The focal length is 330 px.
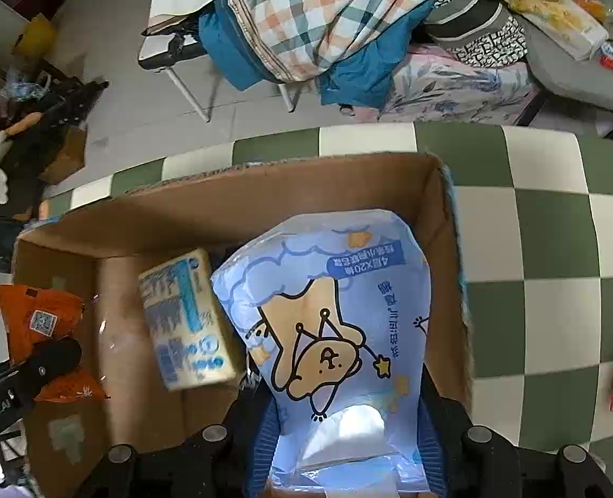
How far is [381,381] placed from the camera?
8.7cm

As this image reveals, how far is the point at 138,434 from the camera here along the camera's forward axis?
0.842ft

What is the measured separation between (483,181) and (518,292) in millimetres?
91

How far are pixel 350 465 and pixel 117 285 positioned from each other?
0.922 feet

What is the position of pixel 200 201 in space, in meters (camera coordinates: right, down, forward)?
(-0.060, -0.028, 0.179)

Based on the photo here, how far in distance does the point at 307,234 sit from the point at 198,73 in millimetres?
1458

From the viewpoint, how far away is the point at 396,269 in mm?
89

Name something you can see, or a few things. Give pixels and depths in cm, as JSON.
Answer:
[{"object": "blue bear-print tissue pack", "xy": [332, 341], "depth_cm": 9.2}, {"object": "green-and-white checkered table", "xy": [552, 223], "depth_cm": 21.0}]

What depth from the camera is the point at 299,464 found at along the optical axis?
9.1 cm

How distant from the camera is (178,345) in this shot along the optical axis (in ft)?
0.696

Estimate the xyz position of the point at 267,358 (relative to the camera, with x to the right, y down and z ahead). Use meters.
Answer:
(-0.012, 0.032, 0.094)

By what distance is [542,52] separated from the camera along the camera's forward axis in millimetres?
512

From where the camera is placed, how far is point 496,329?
0.209m

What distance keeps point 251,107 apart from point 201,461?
122.6 cm

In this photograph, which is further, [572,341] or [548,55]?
[548,55]

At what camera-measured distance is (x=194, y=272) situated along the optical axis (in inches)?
8.59

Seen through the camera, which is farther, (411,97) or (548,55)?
(411,97)

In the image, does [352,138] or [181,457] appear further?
[352,138]
